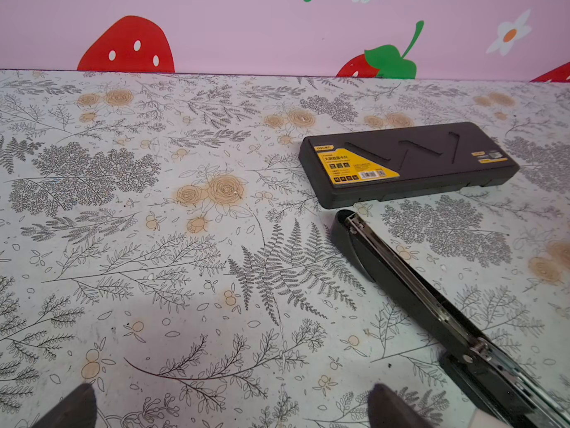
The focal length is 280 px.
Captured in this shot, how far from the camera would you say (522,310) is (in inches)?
11.62

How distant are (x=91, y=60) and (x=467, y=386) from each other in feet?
1.983

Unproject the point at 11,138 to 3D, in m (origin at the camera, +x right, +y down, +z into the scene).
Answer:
(-0.329, -0.087, 0.289)

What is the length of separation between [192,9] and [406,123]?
1.157 ft

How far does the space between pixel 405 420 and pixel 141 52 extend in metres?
0.536

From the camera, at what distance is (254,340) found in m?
0.218

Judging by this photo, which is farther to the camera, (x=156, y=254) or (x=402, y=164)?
(x=402, y=164)

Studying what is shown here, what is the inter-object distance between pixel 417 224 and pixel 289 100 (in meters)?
0.244

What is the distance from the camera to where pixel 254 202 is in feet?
1.005

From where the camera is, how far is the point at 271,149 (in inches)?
14.40

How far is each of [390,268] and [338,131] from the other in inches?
8.60

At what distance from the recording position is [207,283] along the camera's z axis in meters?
0.238

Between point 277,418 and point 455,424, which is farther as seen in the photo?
point 455,424

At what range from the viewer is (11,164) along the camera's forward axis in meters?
0.268

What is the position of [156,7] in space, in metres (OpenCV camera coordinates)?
(-0.191, -0.282, 0.404)

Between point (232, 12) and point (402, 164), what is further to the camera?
point (232, 12)

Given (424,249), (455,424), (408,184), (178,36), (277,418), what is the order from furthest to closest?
(178,36) > (408,184) > (424,249) > (455,424) > (277,418)

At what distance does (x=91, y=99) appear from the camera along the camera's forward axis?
360 millimetres

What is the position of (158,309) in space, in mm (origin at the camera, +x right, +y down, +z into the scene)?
(-107, 75, 213)

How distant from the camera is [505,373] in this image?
22.2cm

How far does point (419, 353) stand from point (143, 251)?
0.832 feet

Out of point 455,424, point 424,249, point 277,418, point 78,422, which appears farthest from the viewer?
point 424,249

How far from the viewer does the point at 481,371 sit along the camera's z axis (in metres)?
0.224
